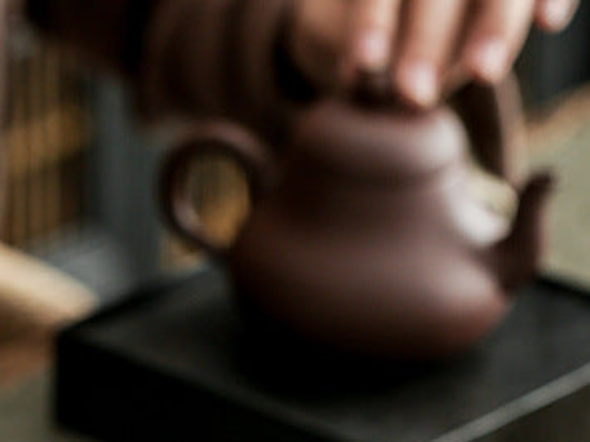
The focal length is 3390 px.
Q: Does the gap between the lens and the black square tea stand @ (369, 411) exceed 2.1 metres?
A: No.
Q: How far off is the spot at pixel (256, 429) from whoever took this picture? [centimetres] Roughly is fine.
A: Depth: 109 centimetres.
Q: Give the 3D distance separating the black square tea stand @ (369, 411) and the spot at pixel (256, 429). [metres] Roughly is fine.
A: Approximately 0.04 metres.
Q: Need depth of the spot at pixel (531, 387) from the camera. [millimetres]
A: It's roughly 1100 millimetres from the lens.
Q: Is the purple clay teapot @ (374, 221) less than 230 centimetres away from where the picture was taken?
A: Yes.
